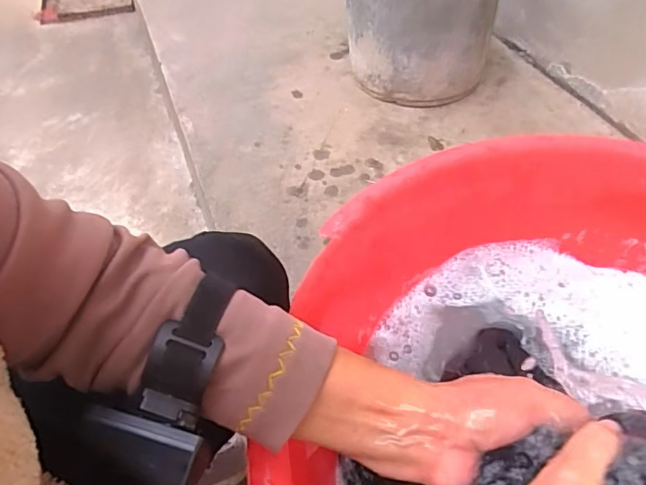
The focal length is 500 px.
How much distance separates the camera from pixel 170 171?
1191 millimetres

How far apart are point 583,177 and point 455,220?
0.495 ft

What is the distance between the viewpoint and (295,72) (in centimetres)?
99.0

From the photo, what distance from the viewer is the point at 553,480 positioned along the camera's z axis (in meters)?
0.26

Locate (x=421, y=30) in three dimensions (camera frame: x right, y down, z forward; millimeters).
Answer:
(163, -348, 785)

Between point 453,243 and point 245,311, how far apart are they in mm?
382

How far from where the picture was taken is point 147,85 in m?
1.49

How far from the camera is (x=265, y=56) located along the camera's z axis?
102.2 cm

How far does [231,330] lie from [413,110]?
28.36 inches

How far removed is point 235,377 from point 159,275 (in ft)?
0.24

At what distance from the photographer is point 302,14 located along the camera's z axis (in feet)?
3.83

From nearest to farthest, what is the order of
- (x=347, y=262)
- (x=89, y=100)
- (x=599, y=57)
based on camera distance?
(x=347, y=262), (x=599, y=57), (x=89, y=100)

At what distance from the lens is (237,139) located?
2.948 ft

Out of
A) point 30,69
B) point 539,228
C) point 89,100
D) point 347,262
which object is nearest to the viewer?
point 539,228

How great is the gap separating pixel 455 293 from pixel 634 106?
0.52 metres

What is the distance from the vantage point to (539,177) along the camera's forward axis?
0.55 m

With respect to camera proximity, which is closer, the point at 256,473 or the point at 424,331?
the point at 256,473

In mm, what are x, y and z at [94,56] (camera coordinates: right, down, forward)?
(-762, -627, 1678)

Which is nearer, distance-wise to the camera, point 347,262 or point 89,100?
point 347,262

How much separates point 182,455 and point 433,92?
770mm

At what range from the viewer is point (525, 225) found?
59.8 centimetres

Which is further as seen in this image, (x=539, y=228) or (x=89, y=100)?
(x=89, y=100)

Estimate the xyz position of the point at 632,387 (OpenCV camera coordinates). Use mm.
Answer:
(210, 97, 329)
